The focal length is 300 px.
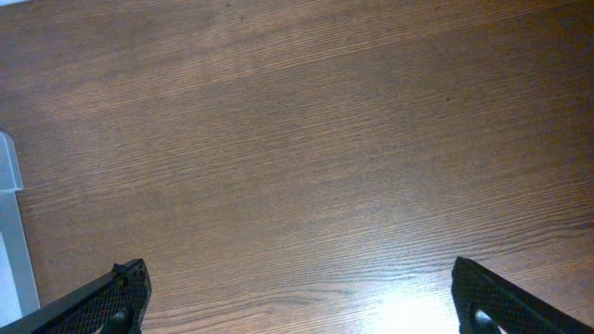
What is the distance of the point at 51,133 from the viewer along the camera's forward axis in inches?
13.76

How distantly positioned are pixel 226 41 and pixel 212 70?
0.039 meters

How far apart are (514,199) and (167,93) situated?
42.5cm

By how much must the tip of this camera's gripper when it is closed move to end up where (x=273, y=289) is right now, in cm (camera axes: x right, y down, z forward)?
(-2.4, 10.7, 24.7)

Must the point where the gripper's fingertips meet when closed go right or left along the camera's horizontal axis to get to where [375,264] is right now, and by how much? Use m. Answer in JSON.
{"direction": "right", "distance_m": 0.093}

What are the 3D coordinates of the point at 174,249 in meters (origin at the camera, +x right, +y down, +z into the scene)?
(-0.138, 0.095, 0.344)

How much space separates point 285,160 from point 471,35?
0.884 ft

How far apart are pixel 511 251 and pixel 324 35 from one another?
1.097 ft

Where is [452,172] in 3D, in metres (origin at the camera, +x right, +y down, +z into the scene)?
(0.185, 0.007, 0.350)

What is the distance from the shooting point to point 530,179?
0.350 metres

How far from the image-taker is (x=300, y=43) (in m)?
0.357

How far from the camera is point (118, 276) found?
8.3cm

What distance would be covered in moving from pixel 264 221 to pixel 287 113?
0.418ft

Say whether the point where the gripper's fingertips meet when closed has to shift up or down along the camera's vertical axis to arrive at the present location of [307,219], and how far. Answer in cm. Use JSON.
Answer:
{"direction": "down", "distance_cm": 2.7}

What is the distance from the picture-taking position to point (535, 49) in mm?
358

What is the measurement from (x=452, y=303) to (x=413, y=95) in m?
0.245

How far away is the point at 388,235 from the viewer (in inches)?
13.62

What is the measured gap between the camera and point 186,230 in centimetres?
34.5

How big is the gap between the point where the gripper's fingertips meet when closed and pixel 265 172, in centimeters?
25.8

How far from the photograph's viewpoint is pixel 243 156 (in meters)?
0.350

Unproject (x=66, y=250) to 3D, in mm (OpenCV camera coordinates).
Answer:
(-262, 97, 343)

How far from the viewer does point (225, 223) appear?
0.346 m
